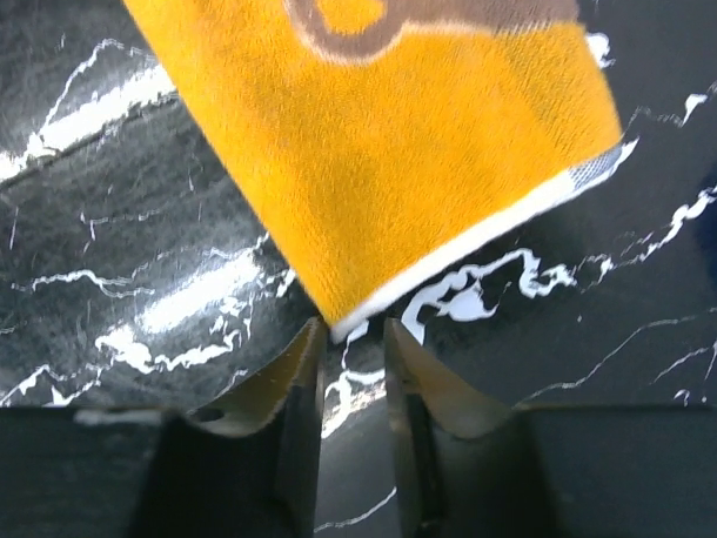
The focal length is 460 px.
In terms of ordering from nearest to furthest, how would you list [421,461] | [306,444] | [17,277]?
[421,461] → [306,444] → [17,277]

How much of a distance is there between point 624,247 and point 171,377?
0.188 metres

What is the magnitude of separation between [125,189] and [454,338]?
13.7cm

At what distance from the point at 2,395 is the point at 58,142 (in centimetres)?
9.7

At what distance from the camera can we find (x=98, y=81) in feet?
0.520

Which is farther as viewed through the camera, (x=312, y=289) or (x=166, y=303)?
(x=166, y=303)

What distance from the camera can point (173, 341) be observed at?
0.573 feet

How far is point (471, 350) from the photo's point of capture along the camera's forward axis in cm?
18.7

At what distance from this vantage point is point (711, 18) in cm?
17.6

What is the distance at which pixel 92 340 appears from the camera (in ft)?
0.564

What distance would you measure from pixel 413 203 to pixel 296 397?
0.256 ft

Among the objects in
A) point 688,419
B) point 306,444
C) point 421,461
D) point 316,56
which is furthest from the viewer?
point 316,56

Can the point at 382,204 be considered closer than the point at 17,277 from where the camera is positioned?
Yes

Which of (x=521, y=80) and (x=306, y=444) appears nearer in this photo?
(x=306, y=444)

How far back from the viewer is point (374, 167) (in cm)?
14.4

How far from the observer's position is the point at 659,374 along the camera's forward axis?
197 mm

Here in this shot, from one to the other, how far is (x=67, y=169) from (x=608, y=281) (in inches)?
8.33

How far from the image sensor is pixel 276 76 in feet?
0.456

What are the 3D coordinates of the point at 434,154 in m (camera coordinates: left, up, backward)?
(-0.024, 0.036, -0.144)

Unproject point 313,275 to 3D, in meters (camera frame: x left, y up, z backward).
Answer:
(0.014, -0.002, -0.145)

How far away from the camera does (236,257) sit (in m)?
0.172

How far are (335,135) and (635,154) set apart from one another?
123 mm

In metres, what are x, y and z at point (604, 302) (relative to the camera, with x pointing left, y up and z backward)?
(-0.102, -0.014, -0.189)
